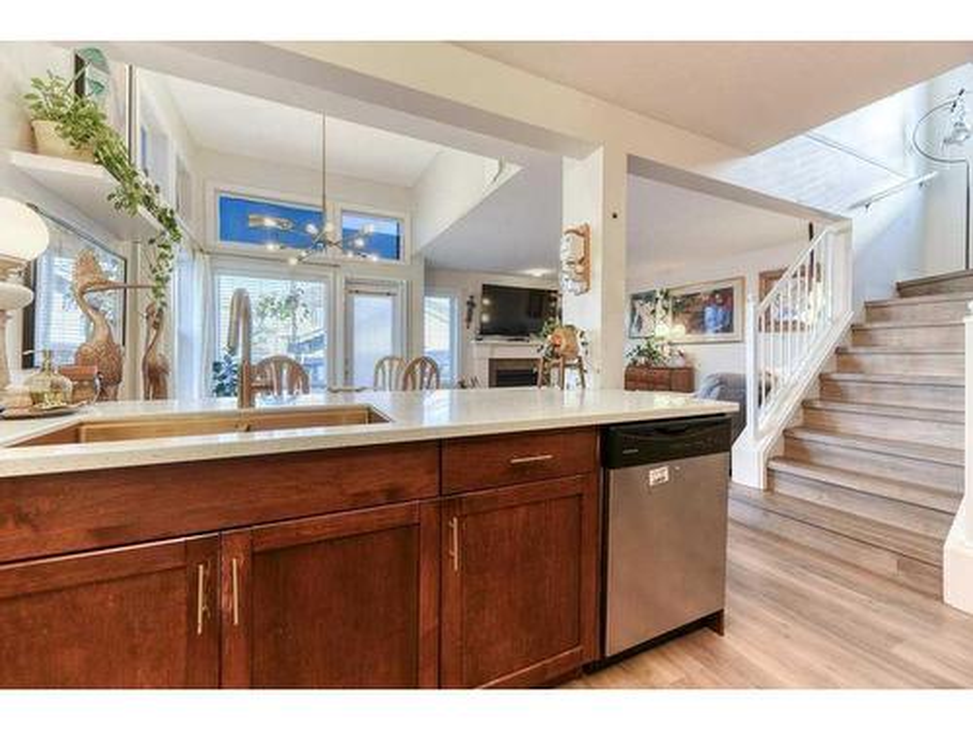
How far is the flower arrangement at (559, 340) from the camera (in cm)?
234.8
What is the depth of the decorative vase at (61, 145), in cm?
184.5
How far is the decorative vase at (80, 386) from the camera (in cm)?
140.0
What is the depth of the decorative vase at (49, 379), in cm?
125.9
